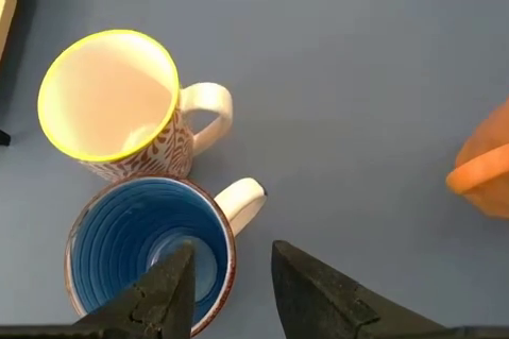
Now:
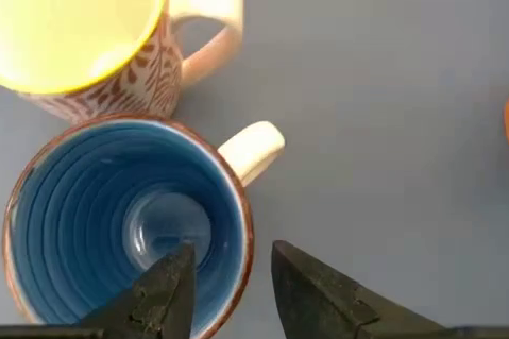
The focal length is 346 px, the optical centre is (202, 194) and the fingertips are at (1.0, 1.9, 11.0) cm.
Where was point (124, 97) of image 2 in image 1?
[150, 162]
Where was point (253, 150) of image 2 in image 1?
[238, 197]
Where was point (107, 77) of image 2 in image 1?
[138, 149]
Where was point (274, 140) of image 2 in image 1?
[255, 190]
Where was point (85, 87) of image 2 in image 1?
[123, 157]
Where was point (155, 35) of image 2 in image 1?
[171, 121]
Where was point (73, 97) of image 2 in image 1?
[115, 163]
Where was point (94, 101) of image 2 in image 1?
[129, 166]
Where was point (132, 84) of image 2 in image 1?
[155, 154]
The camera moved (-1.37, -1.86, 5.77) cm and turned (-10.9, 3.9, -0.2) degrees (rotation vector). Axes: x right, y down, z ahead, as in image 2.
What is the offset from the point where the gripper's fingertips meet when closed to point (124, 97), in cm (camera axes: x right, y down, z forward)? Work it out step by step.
Match in image 1: (150, 162)
Lens distortion: small
Without the rotation = (150, 162) rotated by (10.9, -3.9, 0.2) degrees = (123, 92)
Parallax in y = 92 - 97 = -5 px, too small to triangulate
Depth by eye: about 14.1 cm
Right of the camera = (x - centre x) * depth / focal length = (124 - 202) * 14.1 / 346 = -3.2 cm
Down from the camera = (y - centre y) * depth / focal length = (97 - 194) * 14.1 / 346 = -4.0 cm
From the fingertips = (right, down, depth) - fingertips = (-3.2, -4.0, 14.1) - (1.0, 1.9, 11.0) = (-4.2, -5.9, 3.1) cm
Would closing now pinch that exact spot? no
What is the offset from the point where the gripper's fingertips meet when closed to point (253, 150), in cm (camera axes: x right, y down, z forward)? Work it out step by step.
Match in image 1: (238, 197)
Lens distortion: small
Without the rotation = (238, 197) rotated by (10.9, -3.9, 0.2) degrees = (215, 131)
Parallax in x = 215 - 253 = -38 px
Pixels from centre = 215 - 202 = 13 px
Depth = (focal length * move right - pixels from centre * move ahead) / parallax = (346 * (-1.37) - 13 * 5.77) / (-38) = (-474.02 - 75.01) / (-38) = -549.03 / (-38) = 14.4 cm
Right of the camera = (x - centre x) * depth / focal length = (253 - 202) * 14.4 / 346 = 2.1 cm
Down from the camera = (y - centre y) * depth / focal length = (150 - 194) * 14.4 / 346 = -1.8 cm
From the fingertips = (right, down, depth) - fingertips = (2.1, -1.8, 14.4) - (1.0, 1.9, 11.0) = (1.1, -3.7, 3.4) cm
Would closing now pinch that exact spot? no
